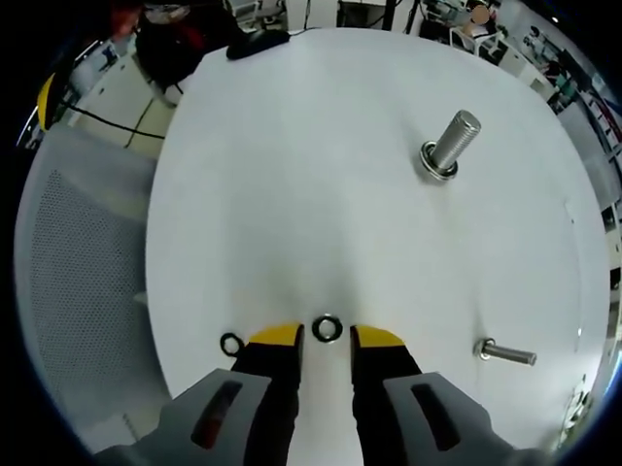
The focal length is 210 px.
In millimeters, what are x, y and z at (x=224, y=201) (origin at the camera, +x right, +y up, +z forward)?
(-70, 28, 144)

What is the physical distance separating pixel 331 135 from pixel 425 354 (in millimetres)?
184

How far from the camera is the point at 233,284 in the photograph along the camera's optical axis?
12.8 centimetres

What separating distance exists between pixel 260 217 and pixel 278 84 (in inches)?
6.43

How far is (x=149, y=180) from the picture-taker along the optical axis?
16.9 cm

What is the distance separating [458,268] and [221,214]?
0.18m

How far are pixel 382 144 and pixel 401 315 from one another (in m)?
0.13

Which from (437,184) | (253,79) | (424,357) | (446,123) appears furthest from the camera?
(253,79)

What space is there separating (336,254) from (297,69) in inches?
9.06

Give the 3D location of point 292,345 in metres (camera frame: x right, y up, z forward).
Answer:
(-0.011, -0.048, 0.083)

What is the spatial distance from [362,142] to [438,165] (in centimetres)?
6.5

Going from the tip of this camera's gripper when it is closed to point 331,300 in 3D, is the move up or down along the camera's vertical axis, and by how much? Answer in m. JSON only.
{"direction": "up", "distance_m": 0.023}

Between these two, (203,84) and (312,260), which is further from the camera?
(203,84)

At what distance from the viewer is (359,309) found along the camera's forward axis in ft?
0.40

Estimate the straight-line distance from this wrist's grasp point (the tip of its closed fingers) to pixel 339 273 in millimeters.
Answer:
41

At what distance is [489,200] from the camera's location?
0.460ft

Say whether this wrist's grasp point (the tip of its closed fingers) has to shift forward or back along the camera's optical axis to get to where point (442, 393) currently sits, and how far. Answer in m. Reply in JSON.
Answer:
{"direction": "back", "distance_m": 0.079}

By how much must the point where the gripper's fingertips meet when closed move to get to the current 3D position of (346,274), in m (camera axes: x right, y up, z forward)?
(0.014, 0.039, 0.003)

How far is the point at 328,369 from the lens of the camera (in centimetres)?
11.3

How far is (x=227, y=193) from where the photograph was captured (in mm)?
146

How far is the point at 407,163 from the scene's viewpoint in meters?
0.15

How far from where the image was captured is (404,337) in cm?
11.6

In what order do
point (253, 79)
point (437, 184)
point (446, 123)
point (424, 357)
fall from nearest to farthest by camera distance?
point (424, 357) → point (437, 184) → point (446, 123) → point (253, 79)

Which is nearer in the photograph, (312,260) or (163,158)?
(312,260)

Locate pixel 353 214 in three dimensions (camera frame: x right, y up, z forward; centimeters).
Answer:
(2.4, 1.6, 13.9)

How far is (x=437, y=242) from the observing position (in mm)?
132

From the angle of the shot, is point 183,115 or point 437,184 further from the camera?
point 183,115
